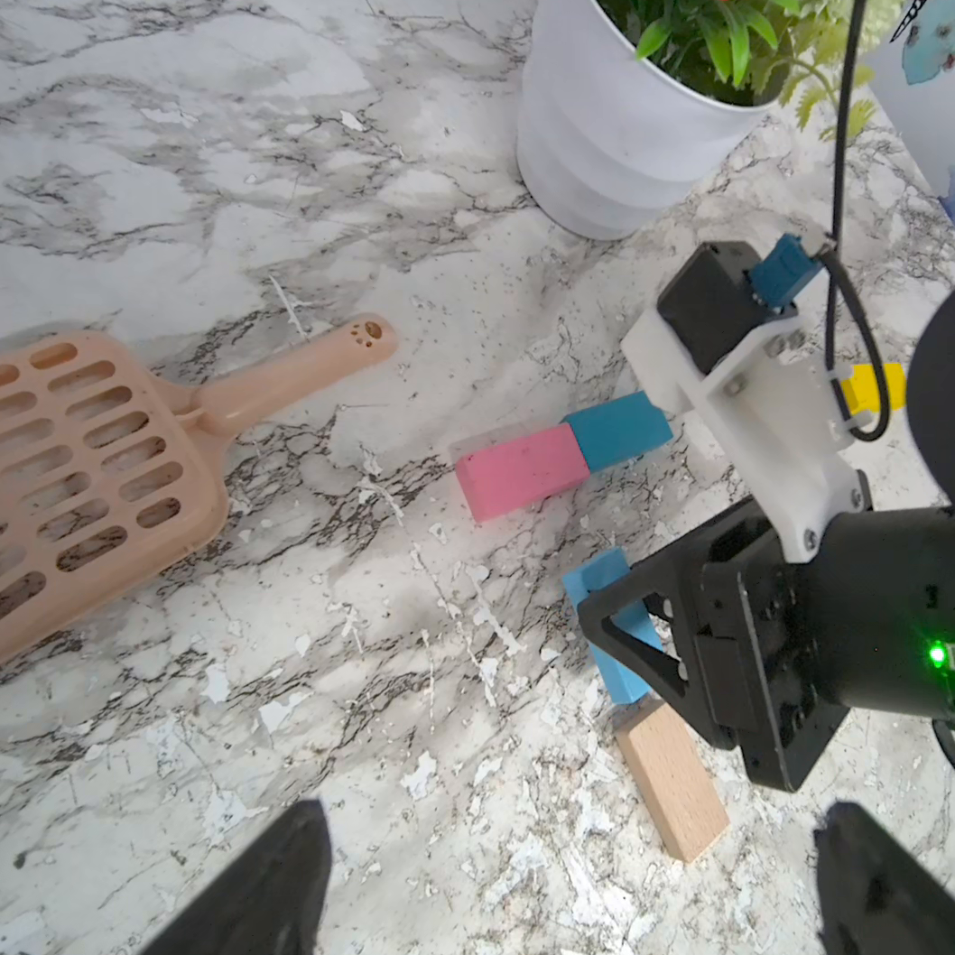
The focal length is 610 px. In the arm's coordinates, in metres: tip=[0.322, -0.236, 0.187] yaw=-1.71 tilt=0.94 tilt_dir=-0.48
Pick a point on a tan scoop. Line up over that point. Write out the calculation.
Tan scoop: at (43, 480)
Going straight down, the gripper lands at: (386, 781)
Error right in the image ≈ -0.128 m
Error up in the image ≈ 0.090 m
Image right, in the arm's axes = (cos(yaw), sin(yaw)) = (cos(-1.71), sin(-1.71)) = (-0.139, -0.990)
Image up, in the arm's axes = (-sin(yaw), cos(yaw)) = (0.990, -0.139)
Move = error right × image right + error up × image up = -0.128 × (-0.139, -0.990) + 0.090 × (0.990, -0.139) = (0.107, 0.114) m
New position = tip + move = (0.322, -0.236) + (0.107, 0.114) = (0.429, -0.122) m
Distance to move = √(0.107² + 0.114²) = 0.156 m
Lined up before the move (within 0.02 m)? 0.156 ≥ 0.02, so no
